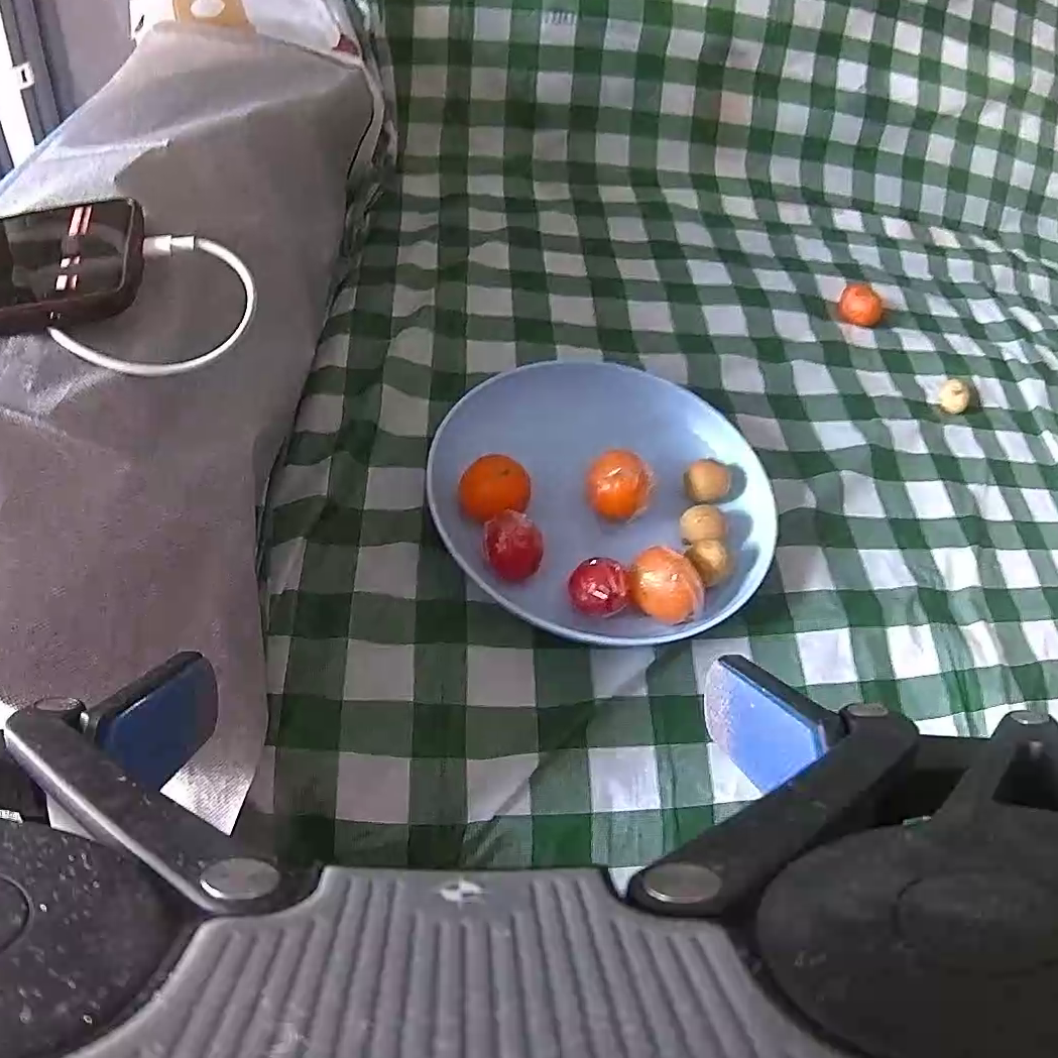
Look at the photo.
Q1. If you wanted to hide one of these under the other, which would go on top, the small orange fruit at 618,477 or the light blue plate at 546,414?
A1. the light blue plate

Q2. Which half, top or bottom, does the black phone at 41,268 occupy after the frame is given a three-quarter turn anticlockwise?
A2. top

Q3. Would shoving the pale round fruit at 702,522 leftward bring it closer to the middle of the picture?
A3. yes

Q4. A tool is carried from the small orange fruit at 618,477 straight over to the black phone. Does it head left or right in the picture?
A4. left

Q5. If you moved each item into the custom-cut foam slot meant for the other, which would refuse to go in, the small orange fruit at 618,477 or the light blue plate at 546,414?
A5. the light blue plate

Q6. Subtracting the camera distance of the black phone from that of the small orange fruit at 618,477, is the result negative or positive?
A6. positive

